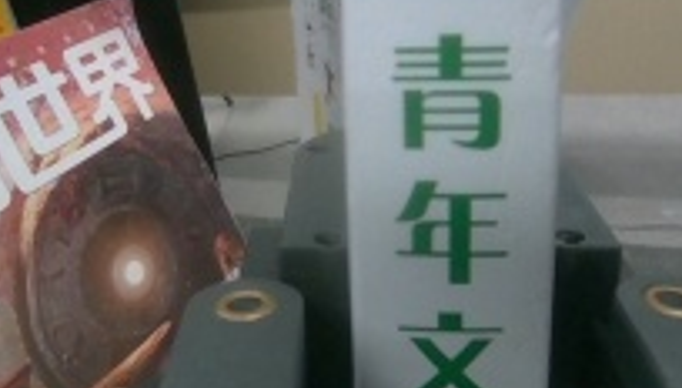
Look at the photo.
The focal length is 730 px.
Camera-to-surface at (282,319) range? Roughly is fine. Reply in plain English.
71 millimetres, roughly.

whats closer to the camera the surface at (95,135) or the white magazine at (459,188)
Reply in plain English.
The white magazine at (459,188) is closer.

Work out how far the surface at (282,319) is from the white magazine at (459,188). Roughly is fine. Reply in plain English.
approx 21 millimetres

